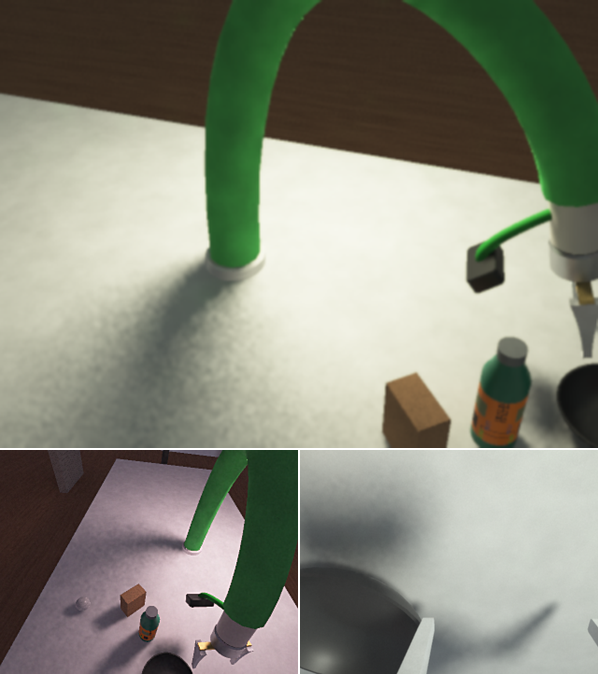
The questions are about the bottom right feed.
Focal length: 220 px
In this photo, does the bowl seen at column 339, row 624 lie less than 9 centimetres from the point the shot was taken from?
no
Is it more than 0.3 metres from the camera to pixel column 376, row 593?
no
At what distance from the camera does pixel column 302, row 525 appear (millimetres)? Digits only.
152
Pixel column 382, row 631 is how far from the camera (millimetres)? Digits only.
216
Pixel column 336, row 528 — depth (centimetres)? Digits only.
15.2
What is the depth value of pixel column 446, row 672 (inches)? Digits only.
10.5
